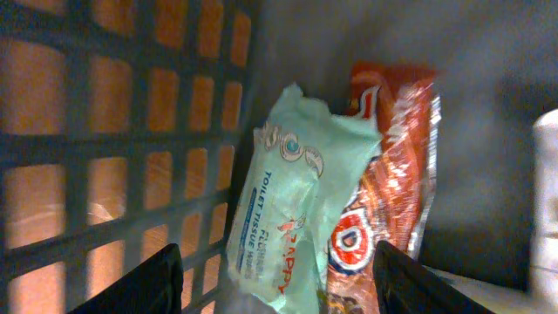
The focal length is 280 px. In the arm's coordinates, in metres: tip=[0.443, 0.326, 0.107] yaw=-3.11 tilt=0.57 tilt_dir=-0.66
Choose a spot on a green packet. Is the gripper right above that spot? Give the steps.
Green packet: pixel (316, 147)
Spot straight below the gripper: (325, 215)
Error right in the image ≈ -0.006 m
Error up in the image ≈ 0.034 m
Image right, in the arm's axes = (cos(yaw), sin(yaw)) = (cos(-3.11), sin(-3.11)) = (-1.000, -0.032)
Image up, in the arm's axes = (-sin(yaw), cos(yaw)) = (0.032, -1.000)
Move = error right × image right + error up × image up = -0.006 × (-1.000, -0.032) + 0.034 × (0.032, -1.000) = (0.007, -0.034) m
Target = tip + move = (0.443, 0.326) + (0.007, -0.034) = (0.450, 0.292) m
Distance to move = √(0.007² + (-0.034)²) = 0.035 m
Lined up (within 0.02 m)? 0.035 ≥ 0.02, so no
